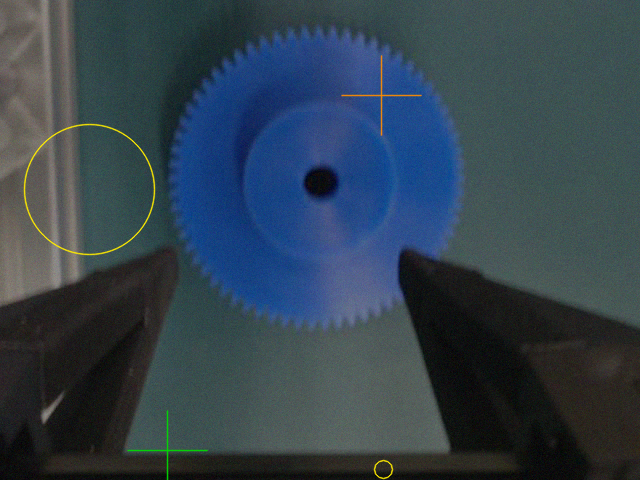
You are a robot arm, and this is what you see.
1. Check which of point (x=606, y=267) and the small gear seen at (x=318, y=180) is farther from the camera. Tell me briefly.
As for point (x=606, y=267) and the small gear seen at (x=318, y=180), the farther away is point (x=606, y=267).
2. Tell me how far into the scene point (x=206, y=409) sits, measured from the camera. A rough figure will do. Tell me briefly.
The estimated depth of point (x=206, y=409) from the camera is 8 inches.
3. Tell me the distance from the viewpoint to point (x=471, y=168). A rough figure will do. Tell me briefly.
The depth of point (x=471, y=168) is 9 inches.
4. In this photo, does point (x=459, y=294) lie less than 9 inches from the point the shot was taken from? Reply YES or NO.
YES
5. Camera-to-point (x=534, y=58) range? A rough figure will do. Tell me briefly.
Point (x=534, y=58) lies at roughly 9 inches from the camera.
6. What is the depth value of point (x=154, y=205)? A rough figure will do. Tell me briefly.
Along the camera's viewing axis, point (x=154, y=205) is 9 inches out.
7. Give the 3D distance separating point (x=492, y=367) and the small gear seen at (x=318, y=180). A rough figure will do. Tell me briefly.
distance from point (x=492, y=367) to the small gear seen at (x=318, y=180) is roughly 4 inches
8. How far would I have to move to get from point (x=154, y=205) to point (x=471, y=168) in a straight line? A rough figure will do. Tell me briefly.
The Euclidean distance from point (x=154, y=205) to point (x=471, y=168) measures 4 inches.
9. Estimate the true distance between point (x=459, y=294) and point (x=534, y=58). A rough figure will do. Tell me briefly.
In the real scene, point (x=459, y=294) and point (x=534, y=58) are separated by 5 inches, point to point.
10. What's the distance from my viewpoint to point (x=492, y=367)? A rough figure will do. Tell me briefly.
In this image, the depth of point (x=492, y=367) is roughly 4 inches.
